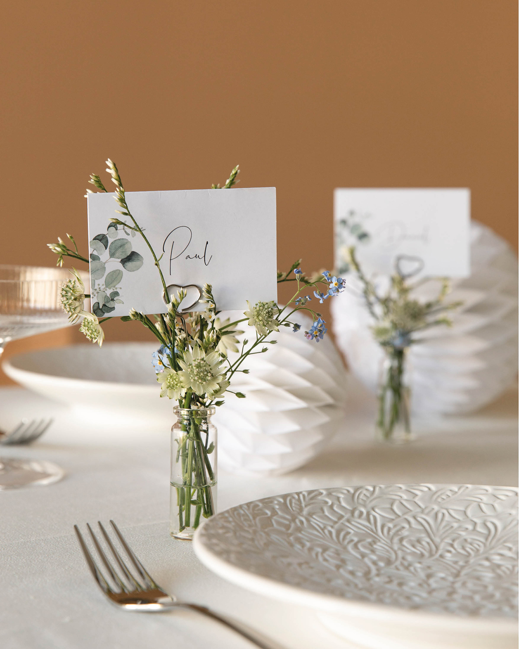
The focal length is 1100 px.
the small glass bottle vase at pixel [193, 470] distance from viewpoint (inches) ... 19.1
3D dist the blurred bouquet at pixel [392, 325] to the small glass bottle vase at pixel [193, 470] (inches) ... 11.2
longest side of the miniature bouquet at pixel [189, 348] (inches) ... 6.2
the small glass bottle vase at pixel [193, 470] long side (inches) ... 2.3
